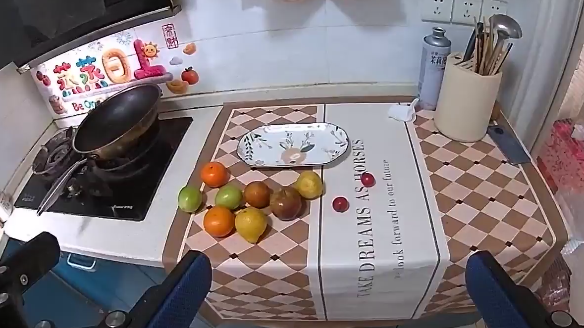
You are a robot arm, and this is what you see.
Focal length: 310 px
A straight line from the oval patterned plate at column 275, row 145 to the cream utensil holder at column 468, row 96 would be 20 in long.
Between the cream utensil holder at column 468, row 96 and the yellow fruit at column 250, row 221, the one that comes first in depth is the yellow fruit.
